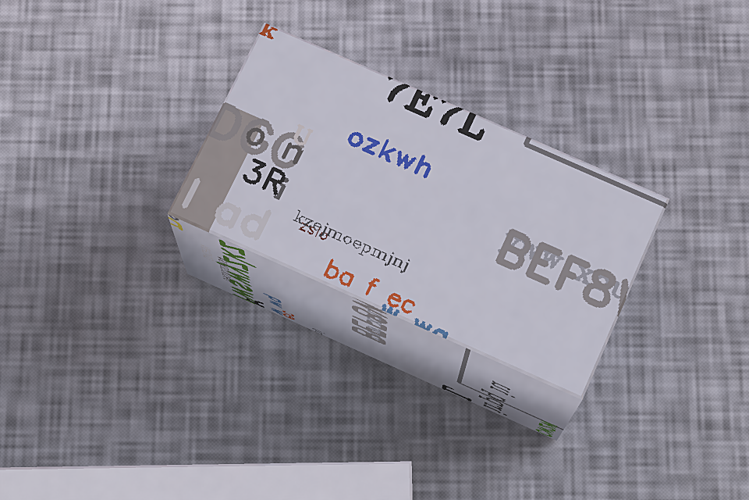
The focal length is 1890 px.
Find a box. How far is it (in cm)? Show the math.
Pixel: (413, 230)
Opposite edges: (204, 141), (615, 320)
Apparent span = √((615 - 204)² + (320 - 141)²) = 448 px
Physical span ≈ 13.7 cm
Distance = focal length · physical span / apparent span = 1890 · 13.7 / 448 = 57.8 cm
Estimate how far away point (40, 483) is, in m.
0.556
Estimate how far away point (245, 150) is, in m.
0.584
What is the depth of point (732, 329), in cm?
64.8
